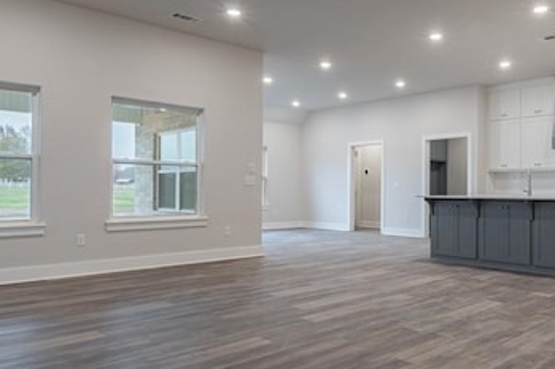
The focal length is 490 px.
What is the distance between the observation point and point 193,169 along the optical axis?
6.98 meters

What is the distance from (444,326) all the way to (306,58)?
17.4 ft

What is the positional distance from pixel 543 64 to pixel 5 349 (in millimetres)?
7648

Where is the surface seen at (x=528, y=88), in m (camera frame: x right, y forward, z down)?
(4.56, 8.29, -1.76)

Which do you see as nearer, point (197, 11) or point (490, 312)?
point (490, 312)

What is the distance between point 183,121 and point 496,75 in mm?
5341

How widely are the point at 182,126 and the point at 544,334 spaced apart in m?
5.30

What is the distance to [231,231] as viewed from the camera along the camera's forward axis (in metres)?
7.17

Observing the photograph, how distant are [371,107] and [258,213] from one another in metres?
4.75

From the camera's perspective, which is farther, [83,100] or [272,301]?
[83,100]

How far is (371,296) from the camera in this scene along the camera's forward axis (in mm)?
4443

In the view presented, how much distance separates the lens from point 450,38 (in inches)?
250

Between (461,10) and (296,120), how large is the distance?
24.1ft

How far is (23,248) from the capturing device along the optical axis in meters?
5.75

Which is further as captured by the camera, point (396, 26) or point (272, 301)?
point (396, 26)

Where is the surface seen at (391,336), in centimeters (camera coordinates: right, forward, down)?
(78, 322, 103)

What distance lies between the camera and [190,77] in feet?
22.5

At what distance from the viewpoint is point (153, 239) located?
6566 mm

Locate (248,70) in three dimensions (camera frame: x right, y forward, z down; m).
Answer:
(-0.37, 7.39, -1.66)

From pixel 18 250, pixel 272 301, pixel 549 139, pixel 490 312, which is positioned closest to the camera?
pixel 490 312

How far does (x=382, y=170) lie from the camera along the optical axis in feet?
34.7

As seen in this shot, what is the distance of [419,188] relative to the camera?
979cm

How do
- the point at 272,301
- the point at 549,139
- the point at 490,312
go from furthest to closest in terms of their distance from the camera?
the point at 549,139 → the point at 272,301 → the point at 490,312
